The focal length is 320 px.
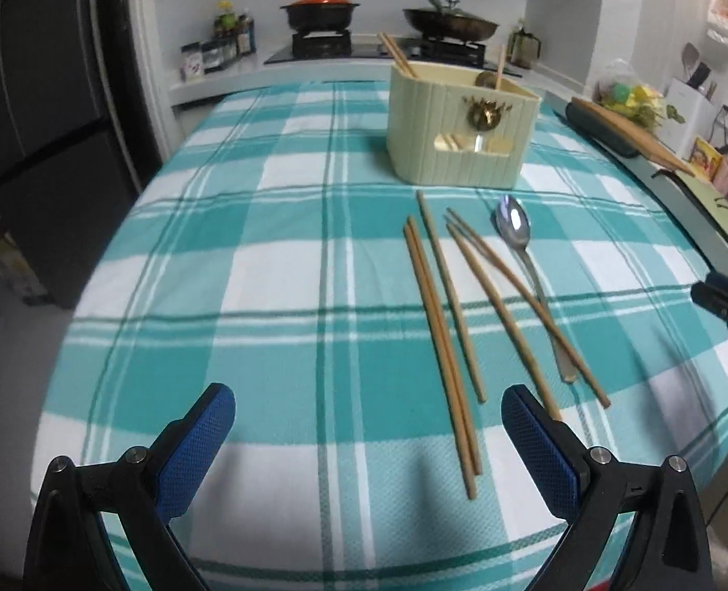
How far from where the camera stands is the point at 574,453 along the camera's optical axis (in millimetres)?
64

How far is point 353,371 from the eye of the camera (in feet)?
0.65

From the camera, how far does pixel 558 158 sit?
1.430 ft

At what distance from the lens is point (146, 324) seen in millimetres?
213

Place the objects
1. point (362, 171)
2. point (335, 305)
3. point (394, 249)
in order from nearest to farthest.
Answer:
point (335, 305) < point (394, 249) < point (362, 171)

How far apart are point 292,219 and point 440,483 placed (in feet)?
0.83

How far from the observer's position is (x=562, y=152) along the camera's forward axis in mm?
460

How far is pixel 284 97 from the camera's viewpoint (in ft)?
1.89

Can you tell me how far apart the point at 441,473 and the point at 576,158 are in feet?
1.87

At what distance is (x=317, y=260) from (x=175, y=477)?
0.21 m

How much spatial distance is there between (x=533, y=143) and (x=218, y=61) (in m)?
0.83

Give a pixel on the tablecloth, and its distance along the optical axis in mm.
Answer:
(266, 274), 249 mm

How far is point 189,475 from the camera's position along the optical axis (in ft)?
0.23

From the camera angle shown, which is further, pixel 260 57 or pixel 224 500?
pixel 260 57

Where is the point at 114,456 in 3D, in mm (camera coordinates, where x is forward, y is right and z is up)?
(142, -165, -106)

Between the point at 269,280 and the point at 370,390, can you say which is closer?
the point at 370,390

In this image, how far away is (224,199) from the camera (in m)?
0.32

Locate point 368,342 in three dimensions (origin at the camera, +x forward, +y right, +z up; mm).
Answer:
(211, 3, -31)

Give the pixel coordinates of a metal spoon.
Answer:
[516, 233]

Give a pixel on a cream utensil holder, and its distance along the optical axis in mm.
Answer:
[459,123], 281 mm
